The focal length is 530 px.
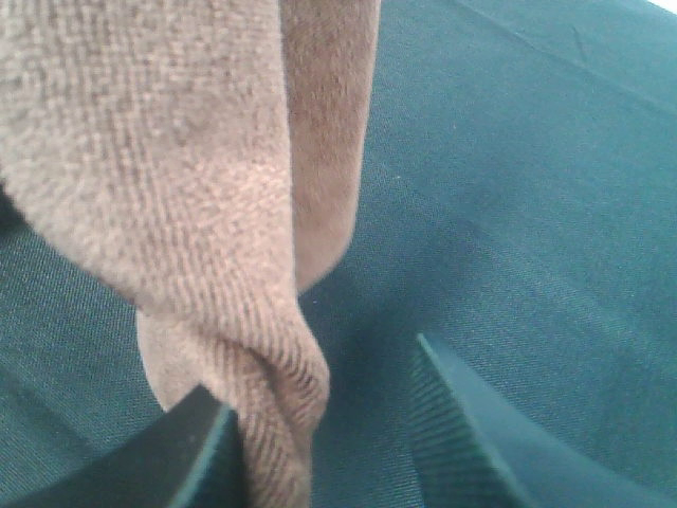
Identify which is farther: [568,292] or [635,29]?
[635,29]

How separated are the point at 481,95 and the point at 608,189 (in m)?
0.123

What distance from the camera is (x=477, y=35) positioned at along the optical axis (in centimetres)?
48.4

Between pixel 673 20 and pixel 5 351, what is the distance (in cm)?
67.3

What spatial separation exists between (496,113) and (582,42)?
0.153 m

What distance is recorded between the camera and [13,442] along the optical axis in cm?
25.0

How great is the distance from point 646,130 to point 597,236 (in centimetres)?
13.8

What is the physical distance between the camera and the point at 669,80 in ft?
1.633

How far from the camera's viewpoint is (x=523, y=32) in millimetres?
497

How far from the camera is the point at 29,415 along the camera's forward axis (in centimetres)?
25.6

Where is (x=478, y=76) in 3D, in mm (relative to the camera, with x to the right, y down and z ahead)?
(119, -135, 452)

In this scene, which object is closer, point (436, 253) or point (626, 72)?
point (436, 253)

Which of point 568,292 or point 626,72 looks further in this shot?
point 626,72

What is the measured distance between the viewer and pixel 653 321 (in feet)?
1.127

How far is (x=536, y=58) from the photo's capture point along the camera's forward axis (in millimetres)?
478

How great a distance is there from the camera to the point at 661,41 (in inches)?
21.19

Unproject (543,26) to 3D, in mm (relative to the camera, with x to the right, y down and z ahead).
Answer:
(194, -199, 508)

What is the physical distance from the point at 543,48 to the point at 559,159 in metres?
0.137

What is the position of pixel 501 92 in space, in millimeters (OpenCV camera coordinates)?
(136, -119, 444)

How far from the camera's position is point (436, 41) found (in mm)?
471

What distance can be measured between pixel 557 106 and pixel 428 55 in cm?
11.6
